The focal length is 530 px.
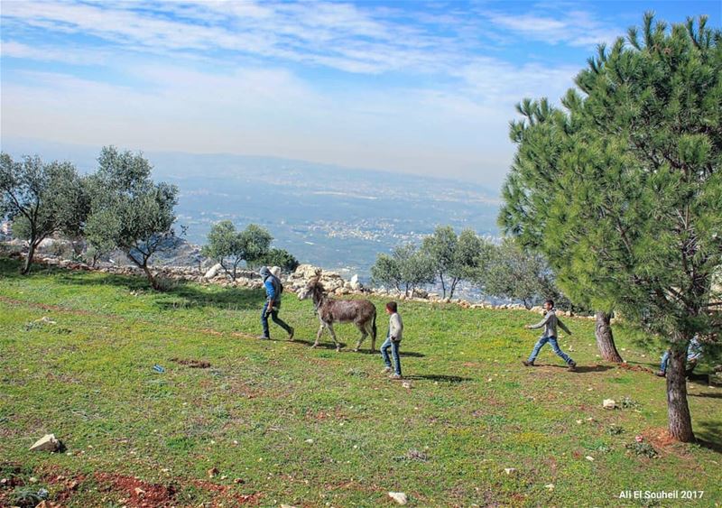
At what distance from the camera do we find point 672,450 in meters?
12.8

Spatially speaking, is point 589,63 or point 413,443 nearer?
point 413,443

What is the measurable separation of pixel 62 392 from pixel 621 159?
48.7ft

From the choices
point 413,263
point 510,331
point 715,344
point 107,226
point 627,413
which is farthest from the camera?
point 413,263

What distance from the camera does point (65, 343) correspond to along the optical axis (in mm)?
17953

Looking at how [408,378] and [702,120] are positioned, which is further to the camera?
[408,378]

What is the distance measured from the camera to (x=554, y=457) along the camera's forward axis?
472 inches

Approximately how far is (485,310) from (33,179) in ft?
97.8

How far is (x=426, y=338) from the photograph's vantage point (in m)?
23.2

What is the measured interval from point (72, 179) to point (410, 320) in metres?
25.3

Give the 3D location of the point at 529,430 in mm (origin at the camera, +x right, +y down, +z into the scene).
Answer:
(4280, 4498, 13422)

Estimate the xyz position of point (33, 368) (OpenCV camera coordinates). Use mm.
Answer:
(-9311, 3262, 15023)

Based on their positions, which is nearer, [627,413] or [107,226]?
[627,413]

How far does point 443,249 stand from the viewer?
200ft

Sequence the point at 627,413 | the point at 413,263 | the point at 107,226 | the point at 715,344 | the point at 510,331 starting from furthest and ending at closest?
the point at 413,263 > the point at 107,226 > the point at 510,331 > the point at 627,413 > the point at 715,344

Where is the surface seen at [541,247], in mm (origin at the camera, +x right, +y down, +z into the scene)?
(5769, -201, 16828)

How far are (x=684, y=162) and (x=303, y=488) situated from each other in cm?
1094

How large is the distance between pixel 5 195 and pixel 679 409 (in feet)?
124

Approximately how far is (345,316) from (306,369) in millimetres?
2991

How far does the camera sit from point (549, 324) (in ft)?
60.6

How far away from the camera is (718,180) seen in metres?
11.0

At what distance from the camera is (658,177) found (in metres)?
11.5

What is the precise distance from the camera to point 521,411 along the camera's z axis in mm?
14781
